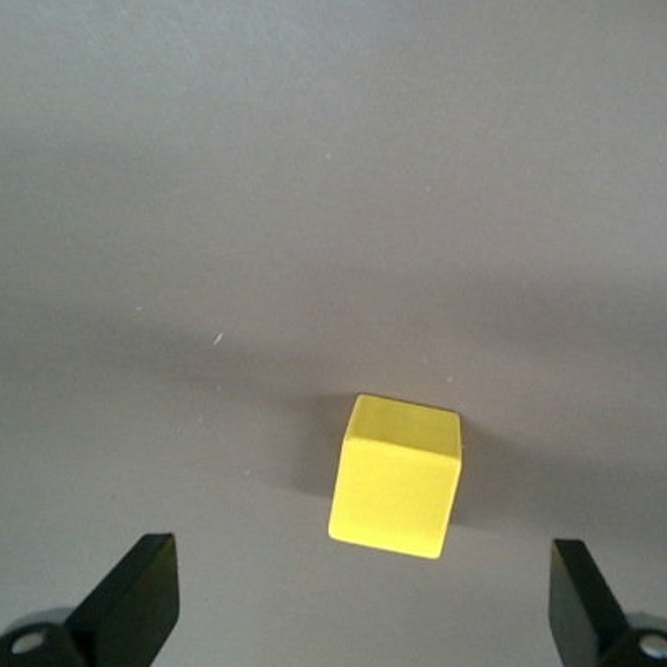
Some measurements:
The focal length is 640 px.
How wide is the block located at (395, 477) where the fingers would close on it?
2.0 in.

